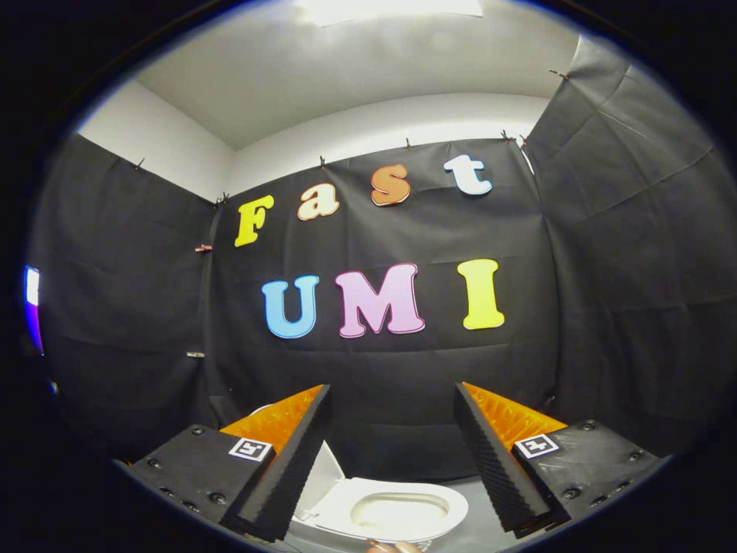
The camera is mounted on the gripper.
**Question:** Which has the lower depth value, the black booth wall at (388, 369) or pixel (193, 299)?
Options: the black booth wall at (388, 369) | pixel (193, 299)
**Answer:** the black booth wall at (388, 369)

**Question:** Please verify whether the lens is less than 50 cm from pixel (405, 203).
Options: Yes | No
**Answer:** No

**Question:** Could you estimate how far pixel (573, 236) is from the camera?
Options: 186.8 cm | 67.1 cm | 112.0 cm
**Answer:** 67.1 cm

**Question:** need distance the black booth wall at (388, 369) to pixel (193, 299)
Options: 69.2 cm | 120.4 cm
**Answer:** 120.4 cm

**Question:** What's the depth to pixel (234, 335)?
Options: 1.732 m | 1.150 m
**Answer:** 1.150 m

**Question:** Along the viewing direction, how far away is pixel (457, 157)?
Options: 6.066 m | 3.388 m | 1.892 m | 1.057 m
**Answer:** 1.057 m

